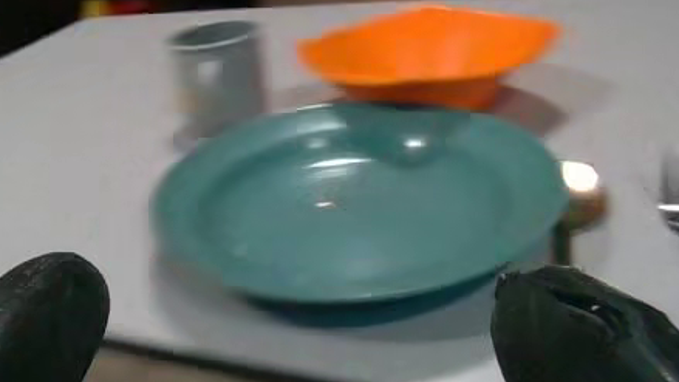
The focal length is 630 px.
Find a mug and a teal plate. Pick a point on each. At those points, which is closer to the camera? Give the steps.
Mug: pixel (218, 54), depth ≈ 48.3 cm
Teal plate: pixel (337, 201), depth ≈ 40.2 cm
Depths: 40.2 < 48.3
Closer to the camera: teal plate
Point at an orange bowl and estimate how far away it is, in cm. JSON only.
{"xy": [387, 57], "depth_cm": 54.8}
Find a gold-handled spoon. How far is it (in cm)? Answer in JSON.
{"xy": [585, 191], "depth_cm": 34.3}
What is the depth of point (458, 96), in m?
0.437
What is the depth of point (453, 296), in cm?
31.3
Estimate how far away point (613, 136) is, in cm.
42.9
